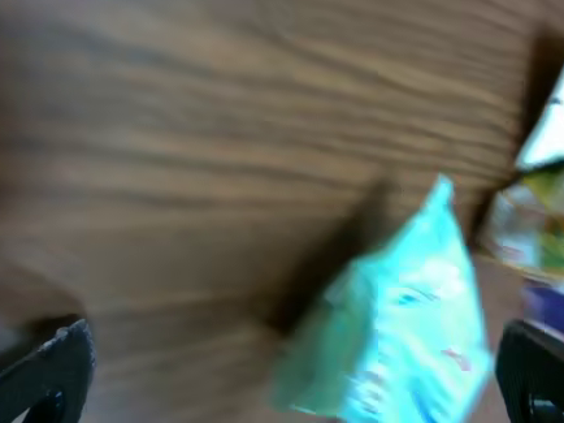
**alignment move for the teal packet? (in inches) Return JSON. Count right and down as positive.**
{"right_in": 1, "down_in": 1}

